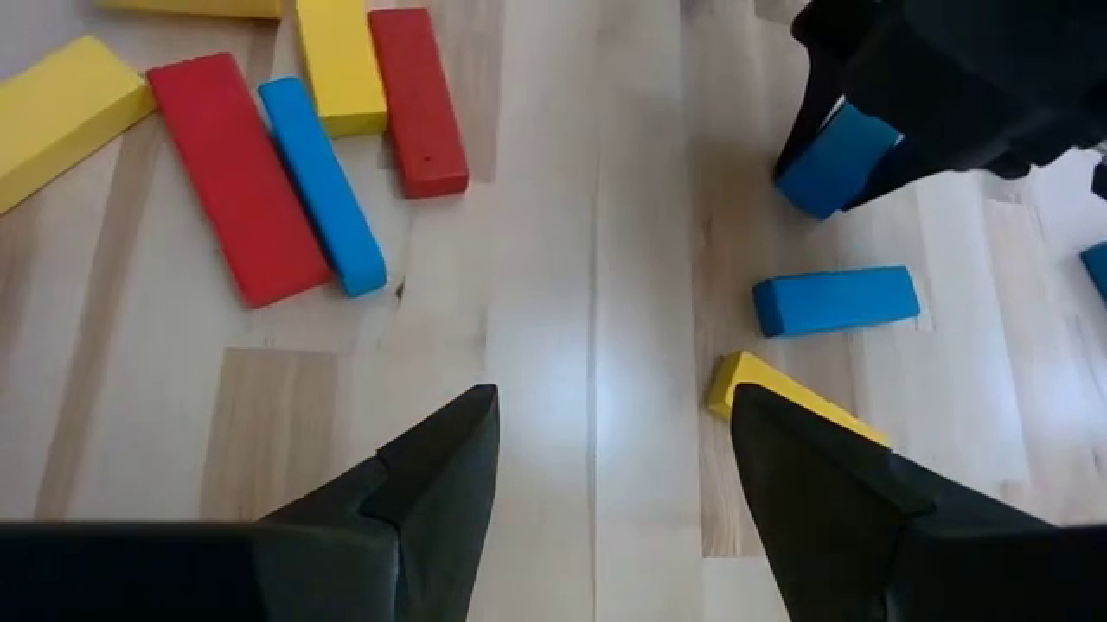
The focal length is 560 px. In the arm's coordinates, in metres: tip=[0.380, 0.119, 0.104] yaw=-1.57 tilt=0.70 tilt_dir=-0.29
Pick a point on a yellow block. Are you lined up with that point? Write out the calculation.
Yellow block: pixel (78, 97)
Spot straight below the gripper: (524, 448)
Gap right in the image ≈ -0.155 m
Gap up in the image ≈ 0.107 m
Image right, in the arm's axes = (cos(yaw), sin(yaw)) = (cos(-1.57), sin(-1.57)) = (0.001, -1.000)
Image up, in the arm's axes = (-sin(yaw), cos(yaw)) = (1.000, 0.001)
Move = gap right × image right + gap up × image up = -0.155 × (0.001, -1.000) + 0.107 × (1.000, 0.001) = (0.107, 0.155) m
Goal = tip + move = (0.380, 0.119) + (0.107, 0.155) = (0.487, 0.274) m
Length of the move = √(0.107² + 0.155²) = 0.188 m
Lined up (within 0.02 m)? 0.188 ≥ 0.02, so no
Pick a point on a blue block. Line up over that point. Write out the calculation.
Blue block: pixel (301, 139)
Spot straight below the gripper: (524, 448)
Gap right in the image ≈ -0.084 m
Gap up in the image ≈ 0.099 m
Image right, in the arm's axes = (cos(yaw), sin(yaw)) = (cos(-1.57), sin(-1.57)) = (0.001, -1.000)
Image up, in the arm's axes = (-sin(yaw), cos(yaw)) = (1.000, 0.001)
Move = gap right × image right + gap up × image up = -0.084 × (0.001, -1.000) + 0.099 × (1.000, 0.001) = (0.099, 0.084) m
Goal = tip + move = (0.380, 0.119) + (0.099, 0.084) = (0.479, 0.203) m
Length of the move = √(0.099² + 0.084²) = 0.130 m
Lined up before moving (within 0.02 m)? 0.130 ≥ 0.02, so no
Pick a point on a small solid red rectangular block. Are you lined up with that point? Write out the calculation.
Small solid red rectangular block: pixel (424, 130)
Spot straight below the gripper: (524, 448)
Gap right in the image ≈ -0.045 m
Gap up in the image ≈ 0.115 m
Image right, in the arm's axes = (cos(yaw), sin(yaw)) = (cos(-1.57), sin(-1.57)) = (0.001, -1.000)
Image up, in the arm's axes = (-sin(yaw), cos(yaw)) = (1.000, 0.001)
Move = gap right × image right + gap up × image up = -0.045 × (0.001, -1.000) + 0.115 × (1.000, 0.001) = (0.115, 0.045) m
Goal = tip + move = (0.380, 0.119) + (0.115, 0.045) = (0.495, 0.164) m
Length of the move = √(0.115² + 0.045²) = 0.123 m
Lined up (within 0.02 m)? 0.123 ≥ 0.02, so no
